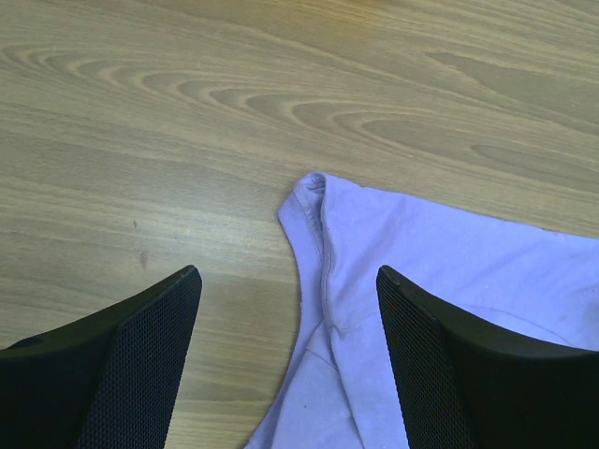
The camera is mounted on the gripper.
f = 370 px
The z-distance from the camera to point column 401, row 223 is 272 millimeters.
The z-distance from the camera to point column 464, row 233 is 280 millimeters.
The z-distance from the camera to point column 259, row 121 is 279 millimeters.
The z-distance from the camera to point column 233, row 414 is 250 millimeters.
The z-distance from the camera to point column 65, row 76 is 260 millimeters.
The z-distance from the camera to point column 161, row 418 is 111 millimeters.
